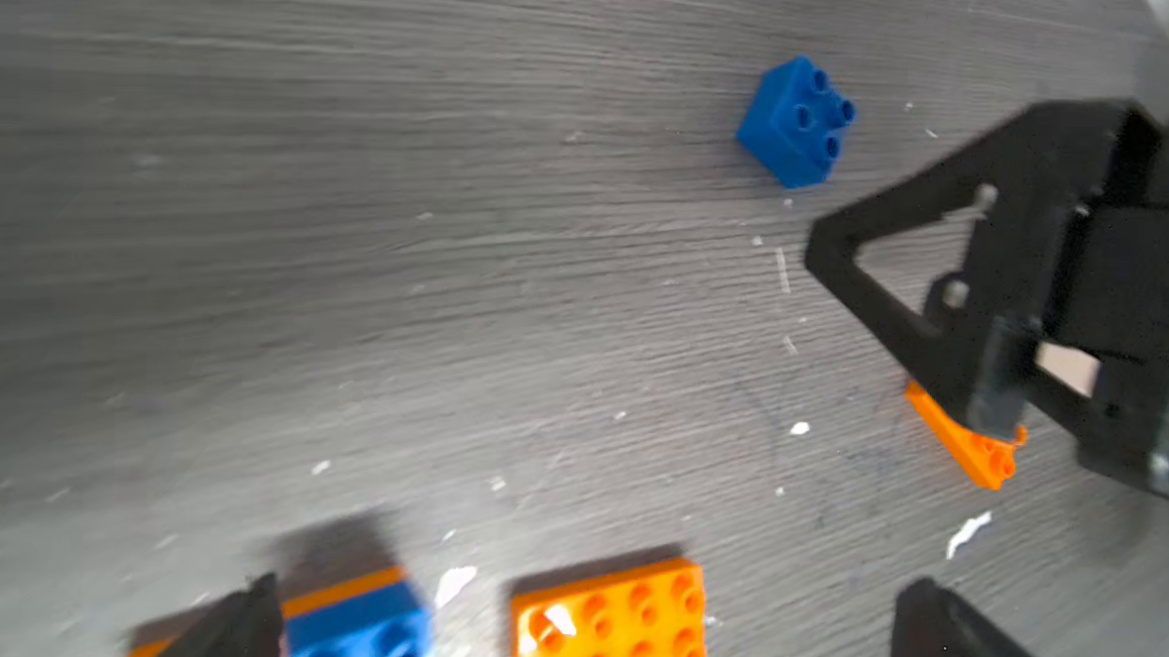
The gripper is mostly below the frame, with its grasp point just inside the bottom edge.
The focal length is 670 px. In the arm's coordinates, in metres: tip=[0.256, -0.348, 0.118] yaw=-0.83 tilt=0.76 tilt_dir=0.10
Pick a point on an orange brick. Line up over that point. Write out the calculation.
Orange brick: pixel (635, 613)
Where the gripper would land: (392, 494)
Offset right in the picture ≈ 0.070 m
Offset up in the picture ≈ -0.037 m
Picture right, in the arm's axes = (cos(yaw), sin(yaw)) = (cos(-0.83), sin(-0.83)) = (0.675, -0.738)
Picture up, in the arm's axes = (-sin(yaw), cos(yaw)) = (0.738, 0.675)
Move = offset right · picture right + offset up · picture up = 0.070 · (0.675, -0.738) + (-0.037) · (0.738, 0.675) = (0.020, -0.077) m
New position = tip + move = (0.256, -0.348) + (0.020, -0.077) = (0.276, -0.425) m
Length of the move = √(0.020² + (-0.077)²) = 0.080 m
Lined up already (within 0.02 m)? 0.080 ≥ 0.02, so no
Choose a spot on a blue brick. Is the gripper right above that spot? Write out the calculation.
Blue brick: pixel (793, 126)
Where the gripper would land: (392, 494)
Offset right in the picture ≈ 0.128 m
Offset up in the picture ≈ 0.108 m
Picture right, in the arm's axes = (cos(yaw), sin(yaw)) = (cos(-0.83), sin(-0.83)) = (0.675, -0.738)
Picture up, in the arm's axes = (-sin(yaw), cos(yaw)) = (0.738, 0.675)
Move = offset right · picture right + offset up · picture up = 0.128 · (0.675, -0.738) + 0.108 · (0.738, 0.675) = (0.166, -0.022) m
New position = tip + move = (0.256, -0.348) + (0.166, -0.022) = (0.422, -0.370) m
Length of the move = √(0.166² + (-0.022)²) = 0.167 m
Lined up (within 0.02 m)? 0.167 ≥ 0.02, so no
